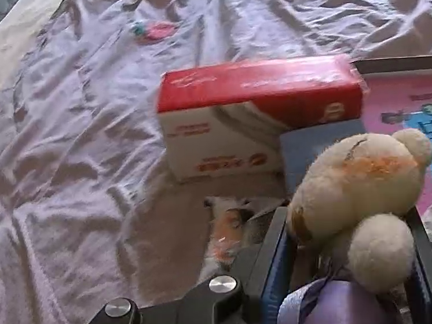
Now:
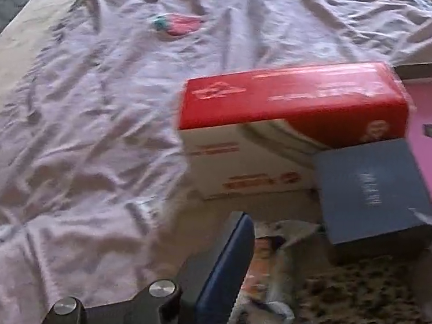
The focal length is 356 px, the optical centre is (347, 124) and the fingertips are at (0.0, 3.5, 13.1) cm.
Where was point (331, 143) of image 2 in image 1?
[293, 124]
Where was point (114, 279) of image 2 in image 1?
[96, 256]
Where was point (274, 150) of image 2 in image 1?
[243, 132]
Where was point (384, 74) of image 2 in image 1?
[342, 64]
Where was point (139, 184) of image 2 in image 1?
[120, 171]
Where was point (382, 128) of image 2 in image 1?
[339, 110]
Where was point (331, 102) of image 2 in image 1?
[293, 87]
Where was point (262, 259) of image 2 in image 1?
[233, 229]
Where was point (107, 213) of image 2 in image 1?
[90, 197]
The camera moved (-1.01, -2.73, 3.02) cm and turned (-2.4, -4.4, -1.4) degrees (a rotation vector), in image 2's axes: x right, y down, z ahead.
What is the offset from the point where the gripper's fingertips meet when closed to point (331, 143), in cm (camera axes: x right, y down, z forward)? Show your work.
Match in image 1: (293, 124)
Lens distortion: small
Without the rotation = (293, 124) rotated by (2.4, 4.4, 1.4) degrees = (321, 108)
Shift in y = 108 - 143 = -35 px
Pixels from centre = 108 - 124 = -16 px
Depth = (focal length × move down - pixels from centre × move ahead) / shift = (356 × (-2.73) - (-16) × 3.02) / (-35) = (-971.88 - (-48.32)) / (-35) = -923.56 / (-35) = 26.4 cm
Right of the camera = (x - centre x) × depth / focal length = (331 - 347) × 26.4 / 356 = -1.2 cm
Down from the camera = (y - centre y) × depth / focal length = (143 - 124) × 26.4 / 356 = 1.4 cm
Offset = (right, down, depth) - fingertips = (-1.2, 1.4, 26.4) - (0.0, 3.5, 13.1) = (-1.2, -2.1, 13.3) cm
If I closed now, would that point be between the fingertips? no
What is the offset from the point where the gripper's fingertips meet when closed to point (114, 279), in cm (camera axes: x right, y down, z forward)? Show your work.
Match in image 1: (96, 256)
Lens distortion: too large to triangulate
Depth ≈ 21.4 cm
Right of the camera ≈ -18.2 cm
Down from the camera ≈ 12.1 cm
Offset = (right, down, depth) - fingertips = (-18.2, 12.1, 21.4) - (0.0, 3.5, 13.1) = (-18.2, 8.6, 8.3) cm
If I closed now, would that point be between the fingertips? no
